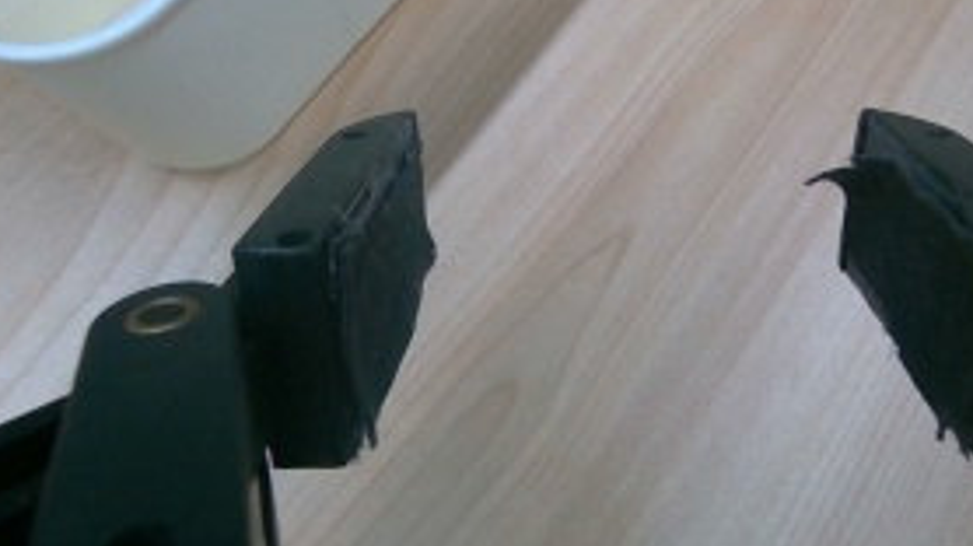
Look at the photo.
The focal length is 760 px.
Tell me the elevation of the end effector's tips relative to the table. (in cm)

9.4 cm

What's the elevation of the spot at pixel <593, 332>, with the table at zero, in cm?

0.0 cm

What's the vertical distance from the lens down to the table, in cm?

19.4 cm

